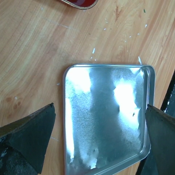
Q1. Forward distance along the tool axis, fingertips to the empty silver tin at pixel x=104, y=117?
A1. 1.8 in

